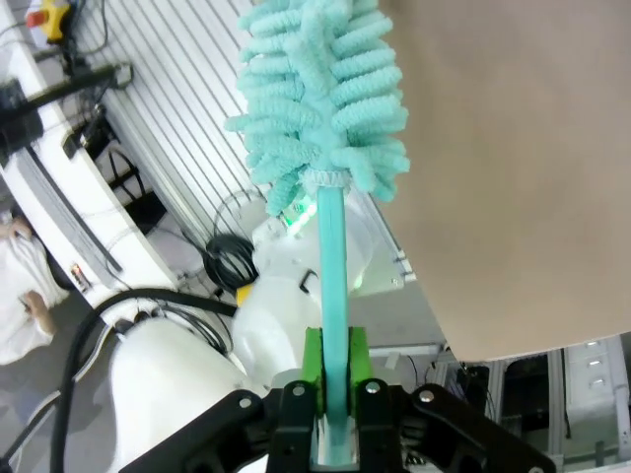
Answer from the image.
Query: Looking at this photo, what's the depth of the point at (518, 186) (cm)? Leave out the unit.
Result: 28.6
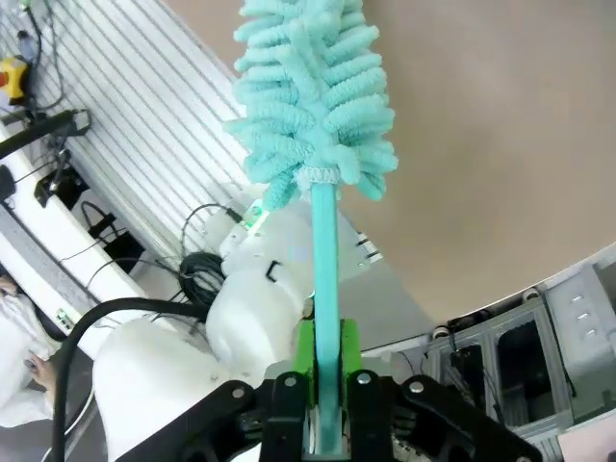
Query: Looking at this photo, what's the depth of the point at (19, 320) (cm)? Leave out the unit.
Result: 83.4
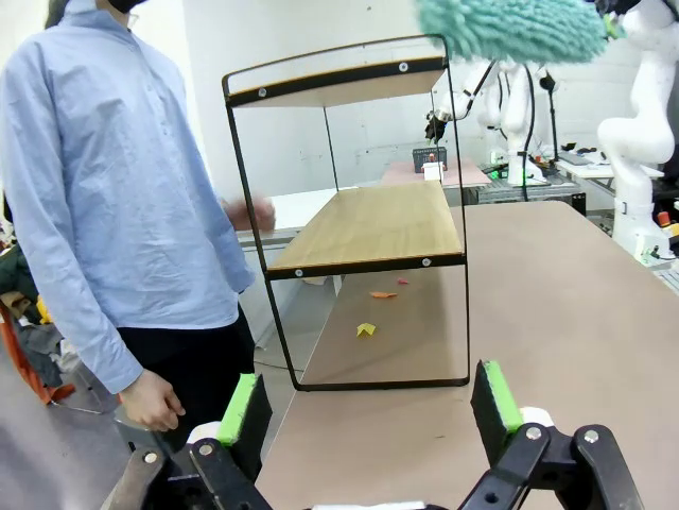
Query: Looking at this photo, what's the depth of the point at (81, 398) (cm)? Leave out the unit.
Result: 171.5
